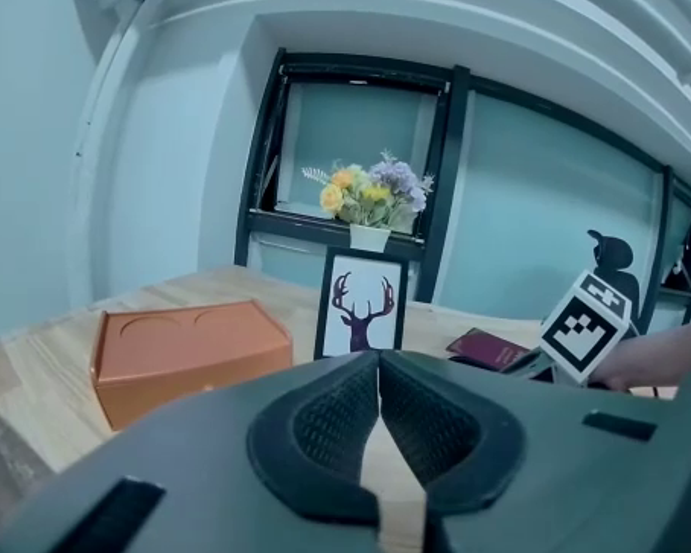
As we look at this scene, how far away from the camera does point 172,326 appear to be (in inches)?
11.50

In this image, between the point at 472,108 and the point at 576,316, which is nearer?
the point at 576,316

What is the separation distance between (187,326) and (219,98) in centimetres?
89.5

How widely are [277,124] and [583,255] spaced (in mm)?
1831

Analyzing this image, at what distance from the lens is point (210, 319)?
0.338m

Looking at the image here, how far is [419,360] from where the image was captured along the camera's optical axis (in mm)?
98

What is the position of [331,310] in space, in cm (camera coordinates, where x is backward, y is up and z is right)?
(-40.1, -5.8, -2.5)

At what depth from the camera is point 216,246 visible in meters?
0.968

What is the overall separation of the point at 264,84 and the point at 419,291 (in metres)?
1.242

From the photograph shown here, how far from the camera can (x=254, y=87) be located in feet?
2.707

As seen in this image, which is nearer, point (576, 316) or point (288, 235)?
point (576, 316)

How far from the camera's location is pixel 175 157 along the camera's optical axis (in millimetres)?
787

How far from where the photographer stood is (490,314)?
1069 mm

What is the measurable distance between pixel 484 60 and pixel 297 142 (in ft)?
3.285

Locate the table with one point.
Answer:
(32, 386)

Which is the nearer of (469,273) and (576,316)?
(576,316)

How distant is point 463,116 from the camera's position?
2.563 feet

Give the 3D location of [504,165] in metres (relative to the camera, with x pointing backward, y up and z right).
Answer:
(-0.872, 0.533, 0.772)
